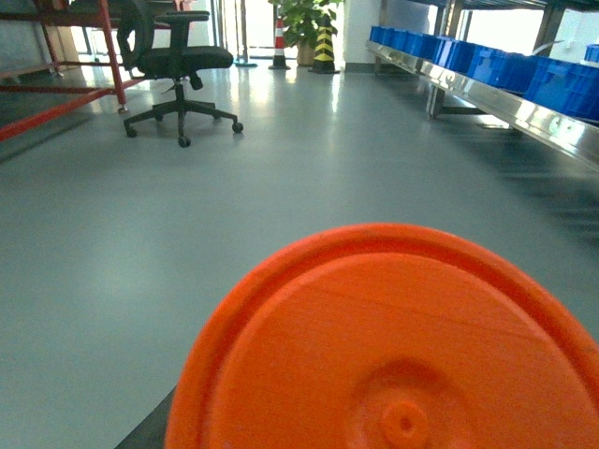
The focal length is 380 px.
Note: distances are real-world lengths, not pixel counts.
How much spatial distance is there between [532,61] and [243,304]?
6.202 feet

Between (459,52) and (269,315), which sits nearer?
(269,315)

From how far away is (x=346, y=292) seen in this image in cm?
7.8

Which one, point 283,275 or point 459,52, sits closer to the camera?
point 283,275

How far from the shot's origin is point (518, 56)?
1.56 metres

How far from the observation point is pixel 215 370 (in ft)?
0.26

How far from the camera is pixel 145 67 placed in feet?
6.31

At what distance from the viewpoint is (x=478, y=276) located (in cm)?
7.7

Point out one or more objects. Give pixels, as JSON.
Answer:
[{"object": "orange round capacitor", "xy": [393, 345]}]

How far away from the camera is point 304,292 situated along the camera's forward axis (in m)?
0.08

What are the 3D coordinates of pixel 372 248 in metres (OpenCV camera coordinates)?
(0.014, 0.003, 0.080)

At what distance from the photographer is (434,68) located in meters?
2.19

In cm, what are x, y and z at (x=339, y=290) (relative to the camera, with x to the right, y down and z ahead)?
(0.7, 1.2, 7.8)

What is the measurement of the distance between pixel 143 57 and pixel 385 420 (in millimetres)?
2160

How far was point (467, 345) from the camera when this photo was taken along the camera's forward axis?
0.08 metres

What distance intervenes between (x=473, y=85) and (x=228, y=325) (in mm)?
1979
